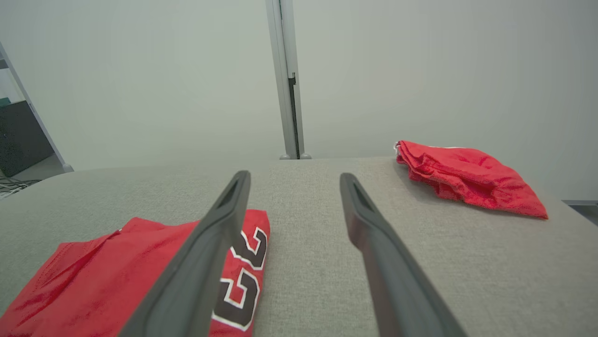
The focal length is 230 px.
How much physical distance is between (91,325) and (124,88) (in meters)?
0.84

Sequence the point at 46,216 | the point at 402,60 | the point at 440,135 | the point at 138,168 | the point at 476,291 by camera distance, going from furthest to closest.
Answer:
1. the point at 440,135
2. the point at 402,60
3. the point at 138,168
4. the point at 46,216
5. the point at 476,291

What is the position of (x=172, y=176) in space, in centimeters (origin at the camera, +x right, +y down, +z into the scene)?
(-25.4, 2.4, 45.9)

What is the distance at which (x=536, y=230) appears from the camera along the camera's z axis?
25.1 cm

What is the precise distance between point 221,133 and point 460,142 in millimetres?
769

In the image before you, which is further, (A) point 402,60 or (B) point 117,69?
(B) point 117,69

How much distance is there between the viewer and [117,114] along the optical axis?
32.39 inches

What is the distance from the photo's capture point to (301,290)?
0.696 ft

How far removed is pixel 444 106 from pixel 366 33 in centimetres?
30.5

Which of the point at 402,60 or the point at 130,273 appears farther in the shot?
the point at 402,60

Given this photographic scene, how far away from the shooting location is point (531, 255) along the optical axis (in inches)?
8.80

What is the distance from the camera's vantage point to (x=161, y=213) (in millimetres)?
337

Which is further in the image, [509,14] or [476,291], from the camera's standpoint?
[509,14]

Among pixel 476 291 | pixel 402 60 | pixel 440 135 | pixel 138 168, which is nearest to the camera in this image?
pixel 476 291

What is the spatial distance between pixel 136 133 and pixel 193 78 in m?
0.34

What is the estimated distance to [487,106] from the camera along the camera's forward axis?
2.088 feet

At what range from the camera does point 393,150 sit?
0.74 m

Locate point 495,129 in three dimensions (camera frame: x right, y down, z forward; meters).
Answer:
(0.584, -0.104, 0.661)

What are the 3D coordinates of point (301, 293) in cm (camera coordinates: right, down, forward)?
(0.3, 11.9, 21.0)

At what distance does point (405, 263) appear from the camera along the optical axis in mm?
67

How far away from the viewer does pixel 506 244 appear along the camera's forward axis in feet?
0.78

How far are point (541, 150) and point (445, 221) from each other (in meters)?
0.69

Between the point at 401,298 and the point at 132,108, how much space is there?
0.99m
